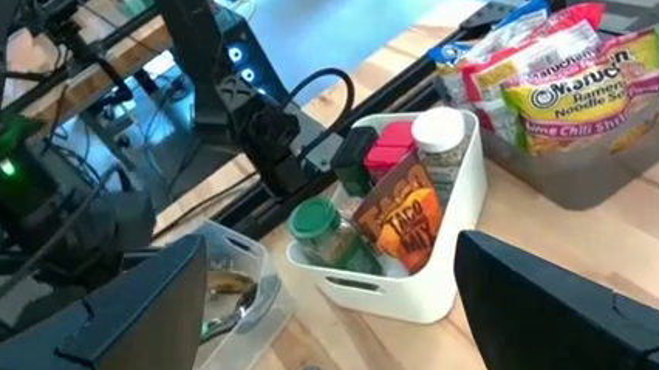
1. Compute the depth of pixel (x=296, y=47) in camera coordinates. Round it. Write numbers in words.
Two hundred ninety-three centimetres.
2. i need the depth for pixel (x=313, y=338)
Round it. Write numbers in words.
Forty-eight centimetres.
3. How far apart are pixel (x=71, y=64) and pixel (x=313, y=338) in real space, point to point? Round it. Write numbers in words.
One hundred thirty-one centimetres.
4. Is pixel (x=494, y=188) less than 90 centimetres away from where the picture was taken? Reply YES or NO.
YES.
5. Pixel (x=245, y=98) closer than 100 centimetres to the lens? Reply YES or NO.
YES.
